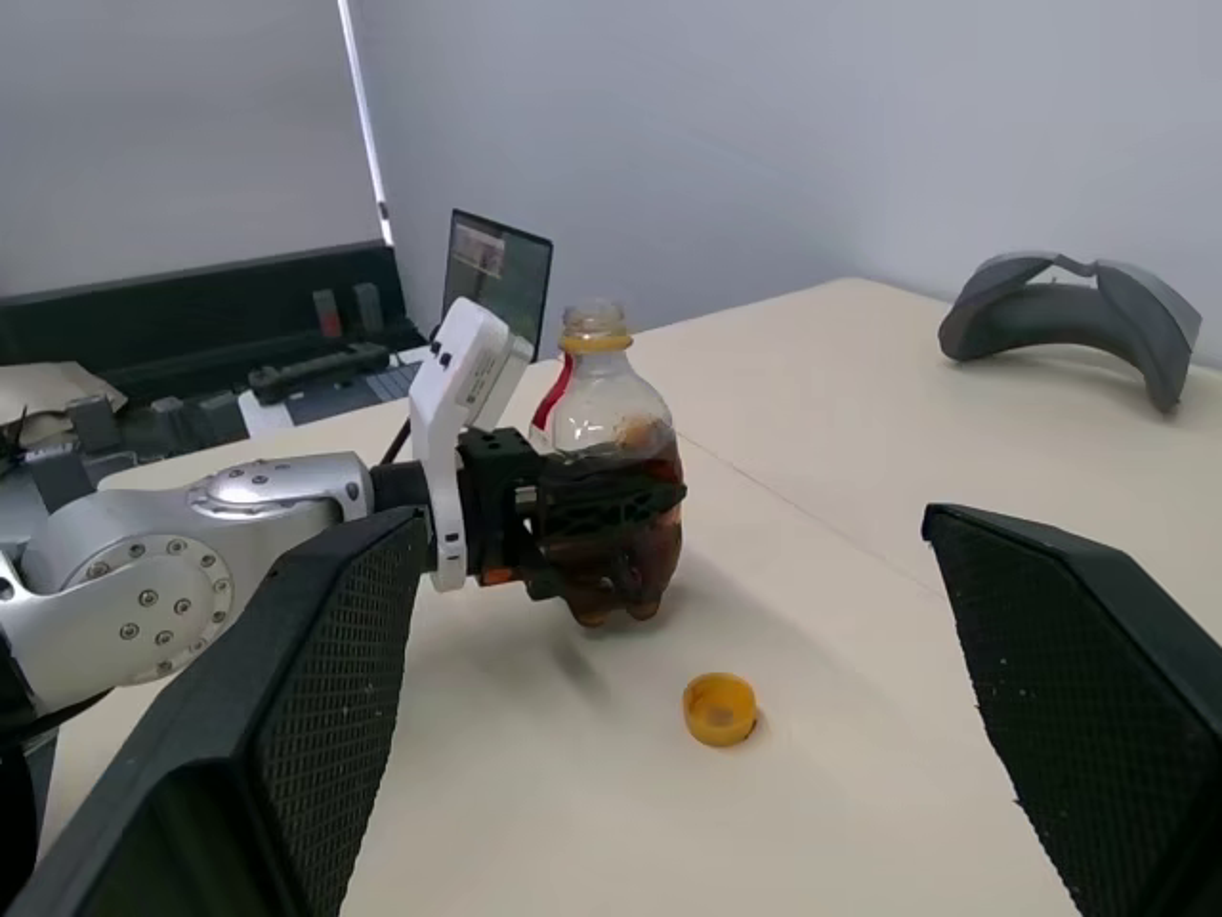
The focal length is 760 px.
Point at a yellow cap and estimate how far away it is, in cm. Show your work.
Position in the image: (718, 702)
Endpoints: (719, 673), (719, 746)
Apparent size = 746 - 673 = 73 px
True size: about 3.1 cm
Distance from the camera = focal length * true size / apparent size = 760 * 3.1 / 73 = 32.3 cm
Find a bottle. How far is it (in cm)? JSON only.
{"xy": [600, 419], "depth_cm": 31.7}
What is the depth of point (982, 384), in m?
0.58
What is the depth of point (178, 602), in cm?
25.1
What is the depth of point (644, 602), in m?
0.35
